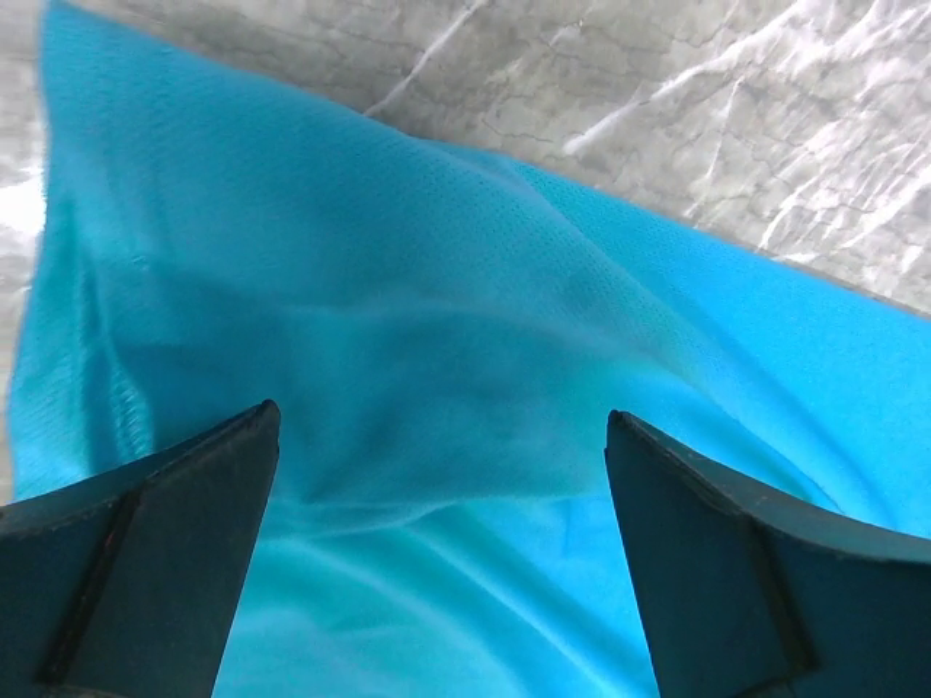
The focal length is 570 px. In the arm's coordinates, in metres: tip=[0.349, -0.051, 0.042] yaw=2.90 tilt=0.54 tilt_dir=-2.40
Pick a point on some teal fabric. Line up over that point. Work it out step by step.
Teal fabric: at (444, 309)
Where the gripper would land: (418, 378)
Offset right in the image ≈ 0.007 m
Offset up in the image ≈ 0.022 m
Image right, in the arm's axes = (cos(yaw), sin(yaw)) = (cos(2.90), sin(2.90)) = (-0.971, 0.239)
Image up, in the arm's axes = (-sin(yaw), cos(yaw)) = (-0.239, -0.971)
Move = offset right * image right + offset up * image up = 0.007 * (-0.971, 0.239) + 0.022 * (-0.239, -0.971) = (-0.012, -0.020) m
New position = tip + move = (0.349, -0.051) + (-0.012, -0.020) = (0.337, -0.071) m
Length of the move = sqrt((-0.012)^2 + (-0.020)^2) = 0.023 m
Lined up already (within 0.02 m)? 0.023 >= 0.02, so no
